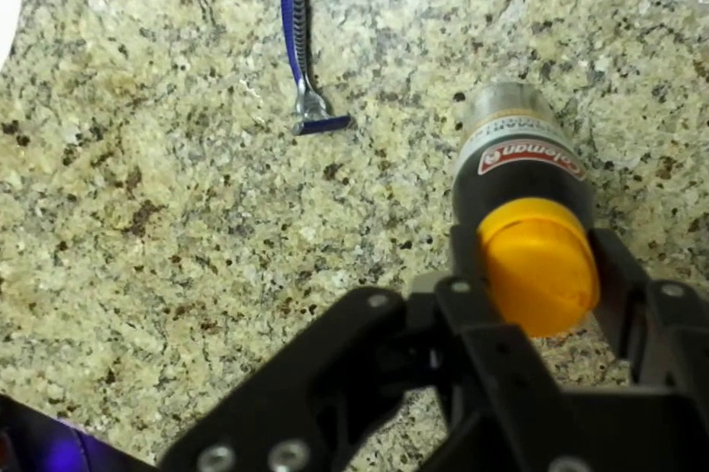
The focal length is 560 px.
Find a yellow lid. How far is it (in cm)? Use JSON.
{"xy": [545, 286], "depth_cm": 15.0}
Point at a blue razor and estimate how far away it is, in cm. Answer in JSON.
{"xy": [317, 122], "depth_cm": 31.6}
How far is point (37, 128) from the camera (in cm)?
36.1
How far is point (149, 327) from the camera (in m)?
0.391
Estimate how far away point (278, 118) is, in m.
0.344
